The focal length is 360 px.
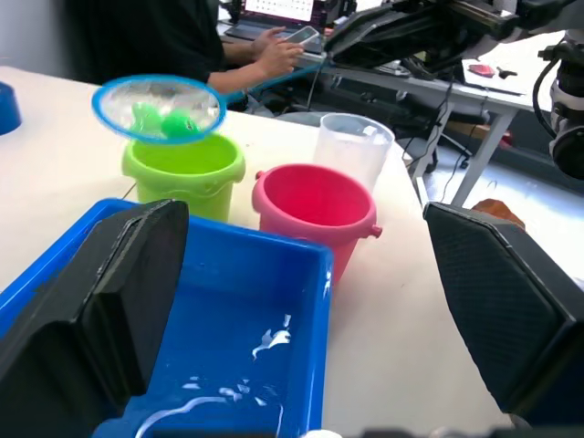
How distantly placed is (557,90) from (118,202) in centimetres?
41.8

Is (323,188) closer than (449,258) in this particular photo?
No

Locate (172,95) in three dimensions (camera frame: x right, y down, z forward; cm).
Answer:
(-8.7, -9.1, 26.1)

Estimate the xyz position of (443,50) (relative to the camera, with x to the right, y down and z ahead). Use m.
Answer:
(0.099, -0.110, 0.230)

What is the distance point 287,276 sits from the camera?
274 millimetres

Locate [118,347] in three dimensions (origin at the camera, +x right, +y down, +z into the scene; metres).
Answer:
(-0.030, 0.022, 0.061)

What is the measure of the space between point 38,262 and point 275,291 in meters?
0.158

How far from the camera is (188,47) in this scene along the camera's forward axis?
92.3cm

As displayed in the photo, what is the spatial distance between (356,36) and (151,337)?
0.231m

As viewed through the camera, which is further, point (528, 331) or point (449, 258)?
point (449, 258)

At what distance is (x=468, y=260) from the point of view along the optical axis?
78 millimetres

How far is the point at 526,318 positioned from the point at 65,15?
1.128m

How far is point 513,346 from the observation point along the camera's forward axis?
2.54 inches

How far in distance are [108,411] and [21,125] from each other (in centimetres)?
56.4

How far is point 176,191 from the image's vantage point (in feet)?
0.917

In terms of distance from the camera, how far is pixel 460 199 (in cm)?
125.4

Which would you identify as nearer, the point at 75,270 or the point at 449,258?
the point at 75,270

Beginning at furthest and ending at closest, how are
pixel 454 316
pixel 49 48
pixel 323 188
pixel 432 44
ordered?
pixel 49 48
pixel 323 188
pixel 432 44
pixel 454 316

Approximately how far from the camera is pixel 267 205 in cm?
28.5

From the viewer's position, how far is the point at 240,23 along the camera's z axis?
1321mm

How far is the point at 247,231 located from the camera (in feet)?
0.879

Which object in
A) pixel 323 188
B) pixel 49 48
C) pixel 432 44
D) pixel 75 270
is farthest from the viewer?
pixel 49 48

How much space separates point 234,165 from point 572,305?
26.9cm
